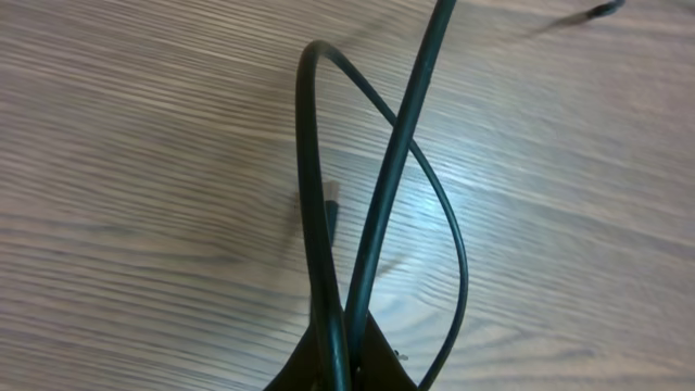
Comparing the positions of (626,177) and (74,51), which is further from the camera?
(626,177)

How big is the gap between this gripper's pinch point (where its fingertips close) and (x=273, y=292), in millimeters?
156

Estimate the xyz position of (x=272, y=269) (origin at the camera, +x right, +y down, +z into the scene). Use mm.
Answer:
(-52, 50, 239)

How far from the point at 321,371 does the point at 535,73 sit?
260 mm

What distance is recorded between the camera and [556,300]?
0.252m

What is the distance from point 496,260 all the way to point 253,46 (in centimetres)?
22.3

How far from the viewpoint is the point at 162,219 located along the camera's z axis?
0.234 metres

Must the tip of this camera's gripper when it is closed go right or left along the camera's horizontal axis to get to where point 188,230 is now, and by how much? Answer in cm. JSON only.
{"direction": "left", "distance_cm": 10.6}

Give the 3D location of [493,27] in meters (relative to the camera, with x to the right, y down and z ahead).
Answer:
(0.101, -0.118, 0.245)

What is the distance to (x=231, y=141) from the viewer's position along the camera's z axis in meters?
0.236

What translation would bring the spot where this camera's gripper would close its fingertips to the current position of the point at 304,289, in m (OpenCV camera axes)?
(-0.029, 0.030, 0.145)

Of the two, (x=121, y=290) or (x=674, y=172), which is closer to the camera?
(x=121, y=290)

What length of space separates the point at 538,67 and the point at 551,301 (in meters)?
0.167

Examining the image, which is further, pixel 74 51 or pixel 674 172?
pixel 674 172

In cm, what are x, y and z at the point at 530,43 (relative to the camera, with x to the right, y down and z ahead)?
(12.8, -10.7, 24.6)

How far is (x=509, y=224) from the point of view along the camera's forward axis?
24.9 cm

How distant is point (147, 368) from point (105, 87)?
19.0cm

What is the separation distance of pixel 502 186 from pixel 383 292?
11.2 cm

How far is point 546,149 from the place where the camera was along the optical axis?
24.9 cm

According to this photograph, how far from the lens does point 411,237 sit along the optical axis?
24.4 cm

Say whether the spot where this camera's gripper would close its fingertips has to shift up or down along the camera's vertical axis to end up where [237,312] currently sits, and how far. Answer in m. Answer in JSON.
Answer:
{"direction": "down", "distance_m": 0.045}

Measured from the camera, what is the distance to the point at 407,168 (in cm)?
24.4

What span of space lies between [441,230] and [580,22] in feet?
0.586

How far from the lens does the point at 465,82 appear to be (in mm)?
244

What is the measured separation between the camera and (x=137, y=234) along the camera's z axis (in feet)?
0.765
